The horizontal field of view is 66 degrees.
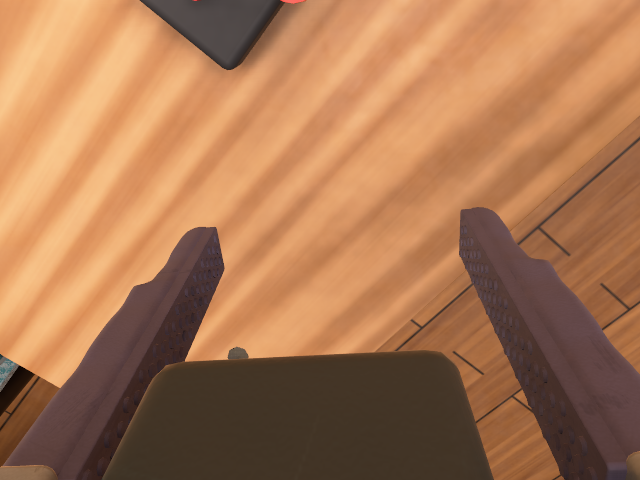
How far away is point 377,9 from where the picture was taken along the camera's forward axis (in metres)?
0.396

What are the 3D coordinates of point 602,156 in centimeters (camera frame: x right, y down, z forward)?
(68.8, -20.3, 120.3)

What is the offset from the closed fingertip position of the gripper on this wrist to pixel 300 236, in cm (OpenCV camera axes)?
(-2.5, -0.3, 31.8)

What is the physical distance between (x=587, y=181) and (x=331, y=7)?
106.4cm

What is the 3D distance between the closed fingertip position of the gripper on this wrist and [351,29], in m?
0.291

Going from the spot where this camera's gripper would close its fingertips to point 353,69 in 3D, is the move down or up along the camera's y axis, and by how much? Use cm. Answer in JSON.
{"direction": "up", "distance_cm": 14.4}

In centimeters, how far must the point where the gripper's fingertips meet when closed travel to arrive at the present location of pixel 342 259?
32.8

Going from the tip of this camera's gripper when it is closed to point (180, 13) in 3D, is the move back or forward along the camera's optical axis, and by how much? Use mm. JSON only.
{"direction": "forward", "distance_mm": 198}

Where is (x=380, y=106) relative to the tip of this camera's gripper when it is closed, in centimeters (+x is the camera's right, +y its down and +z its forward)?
(4.6, -11.6, 26.0)

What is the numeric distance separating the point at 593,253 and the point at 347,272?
1075 millimetres

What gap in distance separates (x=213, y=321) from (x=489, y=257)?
0.442 m

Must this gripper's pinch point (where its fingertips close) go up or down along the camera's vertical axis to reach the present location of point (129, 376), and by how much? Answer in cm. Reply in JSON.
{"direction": "down", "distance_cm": 2.8}

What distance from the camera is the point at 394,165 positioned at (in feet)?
1.480

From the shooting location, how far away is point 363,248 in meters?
0.489

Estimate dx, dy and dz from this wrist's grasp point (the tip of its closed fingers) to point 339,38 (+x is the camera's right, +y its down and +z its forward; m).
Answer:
(0.010, -0.166, 0.238)

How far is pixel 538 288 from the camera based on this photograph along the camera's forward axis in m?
0.114

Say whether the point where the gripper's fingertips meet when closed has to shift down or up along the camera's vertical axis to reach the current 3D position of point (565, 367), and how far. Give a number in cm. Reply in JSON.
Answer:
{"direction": "down", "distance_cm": 2.3}

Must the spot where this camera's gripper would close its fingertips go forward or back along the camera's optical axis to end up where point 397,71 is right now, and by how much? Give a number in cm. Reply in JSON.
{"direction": "forward", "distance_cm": 24.7}

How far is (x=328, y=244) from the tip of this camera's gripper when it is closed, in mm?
320

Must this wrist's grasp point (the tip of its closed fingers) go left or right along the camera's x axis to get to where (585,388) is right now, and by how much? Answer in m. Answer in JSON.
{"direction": "right", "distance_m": 0.040}
